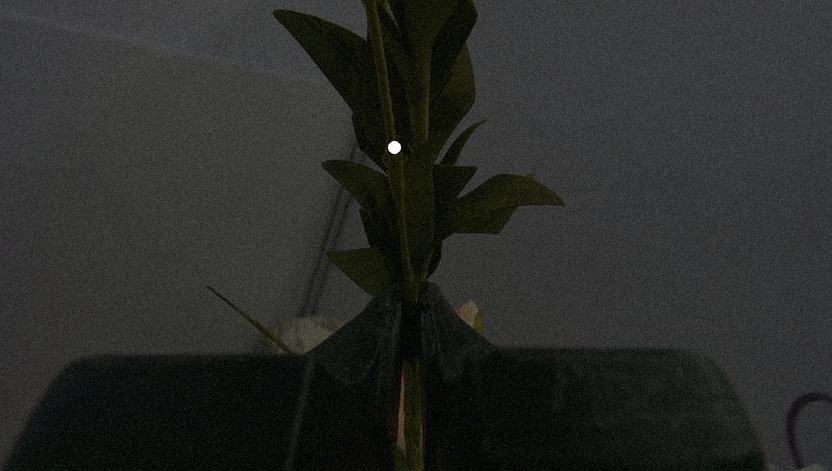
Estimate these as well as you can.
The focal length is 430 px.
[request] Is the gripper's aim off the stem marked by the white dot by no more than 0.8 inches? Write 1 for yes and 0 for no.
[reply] 0
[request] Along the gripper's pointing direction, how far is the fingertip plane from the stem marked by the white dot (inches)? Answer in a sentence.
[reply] Along where the gripper points, the separation between its tips and the stem marked by the white dot is 0.5 inches.
